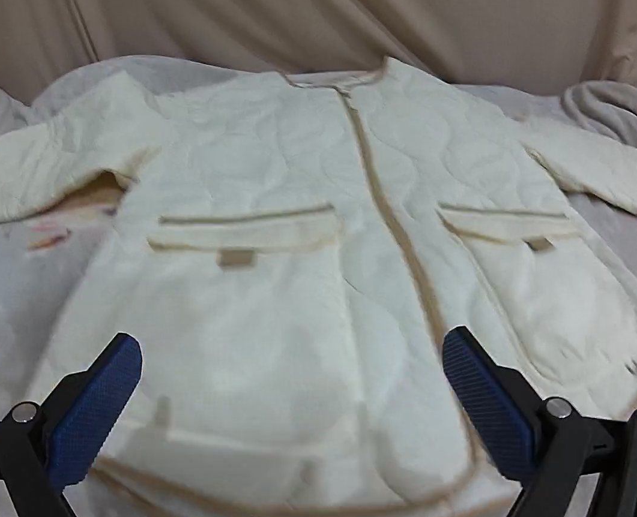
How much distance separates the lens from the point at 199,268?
0.277 m

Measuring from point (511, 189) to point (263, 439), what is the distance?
39.3 cm

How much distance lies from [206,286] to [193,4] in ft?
1.572

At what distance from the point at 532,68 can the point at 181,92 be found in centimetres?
67.2

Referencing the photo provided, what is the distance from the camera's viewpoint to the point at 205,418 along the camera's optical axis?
7.66 inches

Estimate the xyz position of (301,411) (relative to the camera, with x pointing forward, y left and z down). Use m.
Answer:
(0.206, 0.009, 0.091)

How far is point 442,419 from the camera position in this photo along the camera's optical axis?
0.210 meters

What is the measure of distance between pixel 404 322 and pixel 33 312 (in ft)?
0.994

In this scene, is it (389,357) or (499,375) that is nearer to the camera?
(499,375)

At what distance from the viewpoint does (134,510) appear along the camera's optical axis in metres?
0.154

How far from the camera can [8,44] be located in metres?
0.413

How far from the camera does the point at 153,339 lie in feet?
0.730

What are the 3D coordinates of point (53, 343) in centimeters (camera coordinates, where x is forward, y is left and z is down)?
(20.2, 17.9, 6.4)

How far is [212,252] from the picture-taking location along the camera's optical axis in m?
0.293

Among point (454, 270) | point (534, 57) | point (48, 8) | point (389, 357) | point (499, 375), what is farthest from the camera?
point (534, 57)

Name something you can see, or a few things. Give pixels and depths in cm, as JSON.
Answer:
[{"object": "cream quilted jacket", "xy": [290, 267], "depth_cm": 29.2}]

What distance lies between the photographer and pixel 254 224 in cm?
32.7
